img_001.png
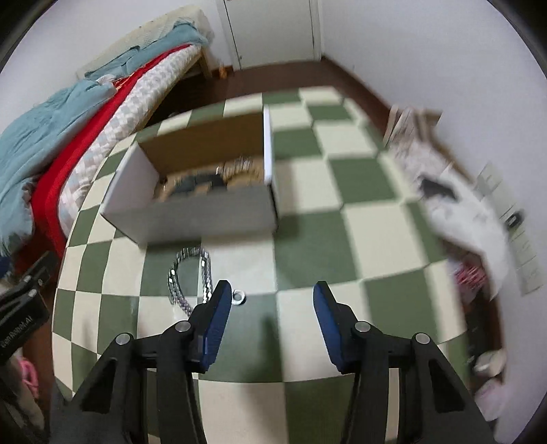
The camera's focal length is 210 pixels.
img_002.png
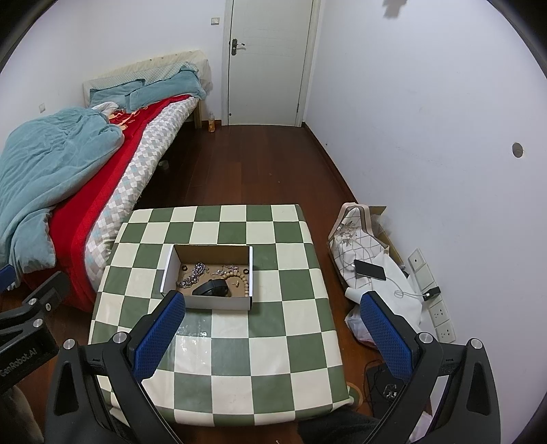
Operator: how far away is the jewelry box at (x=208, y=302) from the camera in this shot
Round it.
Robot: 15in
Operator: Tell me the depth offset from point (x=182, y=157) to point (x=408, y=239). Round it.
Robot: -32in
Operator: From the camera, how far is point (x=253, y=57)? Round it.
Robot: 63in
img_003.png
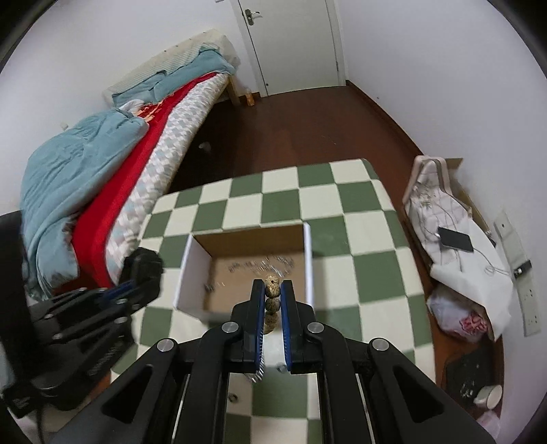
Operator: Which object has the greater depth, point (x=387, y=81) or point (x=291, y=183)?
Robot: point (x=387, y=81)
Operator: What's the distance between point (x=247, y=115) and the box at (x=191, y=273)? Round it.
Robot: 72in
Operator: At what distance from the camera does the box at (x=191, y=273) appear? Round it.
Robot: 12in
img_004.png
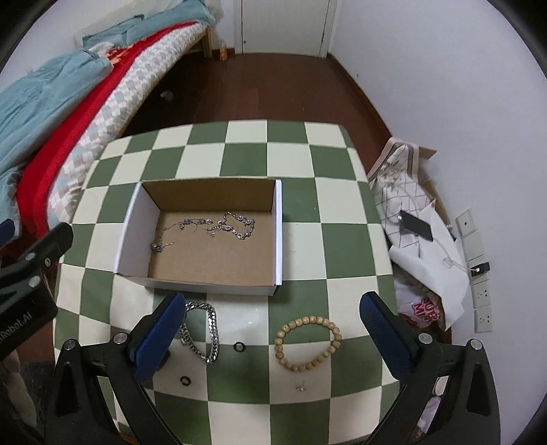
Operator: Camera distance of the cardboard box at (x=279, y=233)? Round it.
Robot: 8in
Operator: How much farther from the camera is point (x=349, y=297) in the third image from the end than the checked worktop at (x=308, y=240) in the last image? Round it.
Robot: 18in
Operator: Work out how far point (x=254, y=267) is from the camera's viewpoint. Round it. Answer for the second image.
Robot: 20in
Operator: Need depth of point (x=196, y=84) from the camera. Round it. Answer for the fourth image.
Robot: 49in
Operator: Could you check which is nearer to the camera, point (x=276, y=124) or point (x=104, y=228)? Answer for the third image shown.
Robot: point (x=104, y=228)
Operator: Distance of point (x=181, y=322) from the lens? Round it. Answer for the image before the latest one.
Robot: 12in
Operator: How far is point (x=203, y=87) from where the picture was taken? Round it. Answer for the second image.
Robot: 68in
